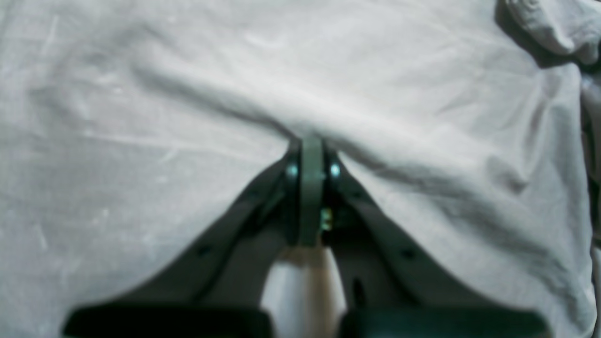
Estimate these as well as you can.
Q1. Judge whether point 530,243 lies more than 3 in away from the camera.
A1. Yes

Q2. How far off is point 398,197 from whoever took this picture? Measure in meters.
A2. 0.145 m

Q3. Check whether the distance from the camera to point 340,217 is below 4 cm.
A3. No

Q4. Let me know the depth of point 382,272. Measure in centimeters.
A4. 6.4 cm

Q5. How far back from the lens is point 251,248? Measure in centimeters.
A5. 7.8 cm

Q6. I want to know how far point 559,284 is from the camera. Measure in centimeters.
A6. 15.1 cm

